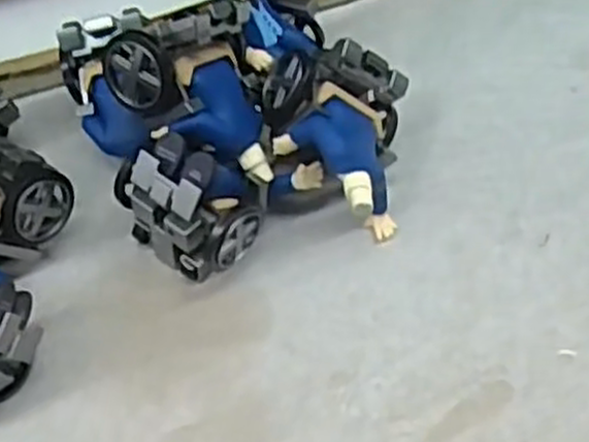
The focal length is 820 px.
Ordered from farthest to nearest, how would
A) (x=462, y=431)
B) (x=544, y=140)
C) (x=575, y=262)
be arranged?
1. (x=544, y=140)
2. (x=575, y=262)
3. (x=462, y=431)

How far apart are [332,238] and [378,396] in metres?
0.064

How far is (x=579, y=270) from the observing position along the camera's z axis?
287mm

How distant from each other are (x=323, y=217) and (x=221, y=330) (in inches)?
2.29

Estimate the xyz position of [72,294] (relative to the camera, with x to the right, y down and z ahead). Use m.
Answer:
(-0.080, 0.027, 0.299)

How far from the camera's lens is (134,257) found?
30.6 cm

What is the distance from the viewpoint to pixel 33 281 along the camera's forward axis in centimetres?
30.1

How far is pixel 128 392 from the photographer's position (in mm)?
277

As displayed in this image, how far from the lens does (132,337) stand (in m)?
0.290

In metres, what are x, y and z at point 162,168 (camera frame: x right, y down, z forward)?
(-0.044, -0.017, 0.275)

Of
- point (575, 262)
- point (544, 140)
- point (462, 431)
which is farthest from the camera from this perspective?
point (544, 140)

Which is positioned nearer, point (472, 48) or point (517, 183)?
point (517, 183)

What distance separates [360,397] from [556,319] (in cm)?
7.3

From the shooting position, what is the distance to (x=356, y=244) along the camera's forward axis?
0.993 ft

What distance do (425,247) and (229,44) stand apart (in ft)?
0.335

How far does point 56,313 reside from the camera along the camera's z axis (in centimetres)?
29.4

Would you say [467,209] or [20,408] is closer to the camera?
[20,408]

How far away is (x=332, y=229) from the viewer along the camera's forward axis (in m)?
0.306

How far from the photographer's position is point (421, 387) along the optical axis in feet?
0.889

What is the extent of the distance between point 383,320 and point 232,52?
0.362ft

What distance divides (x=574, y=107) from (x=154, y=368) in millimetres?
194

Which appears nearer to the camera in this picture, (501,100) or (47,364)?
(47,364)

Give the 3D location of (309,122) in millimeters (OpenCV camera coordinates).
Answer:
(5, -33, 277)
